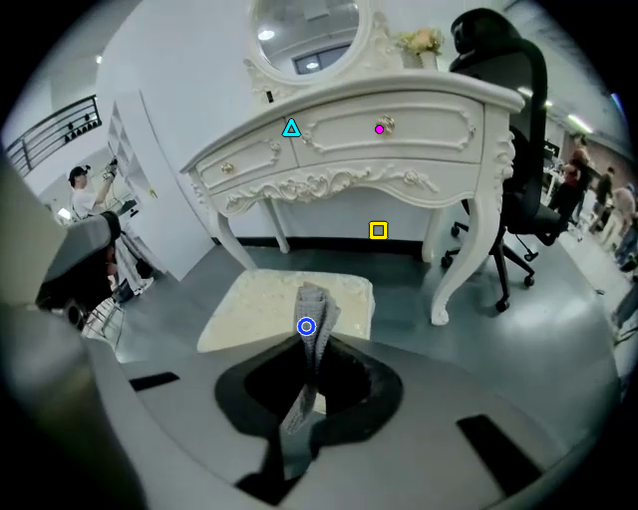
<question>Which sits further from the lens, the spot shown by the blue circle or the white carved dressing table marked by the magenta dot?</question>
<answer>That would be the white carved dressing table marked by the magenta dot.</answer>
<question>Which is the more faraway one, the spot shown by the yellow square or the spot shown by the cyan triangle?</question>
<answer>The spot shown by the yellow square, by depth.</answer>
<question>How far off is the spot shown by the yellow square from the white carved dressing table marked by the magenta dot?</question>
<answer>It comes to 673 mm.</answer>
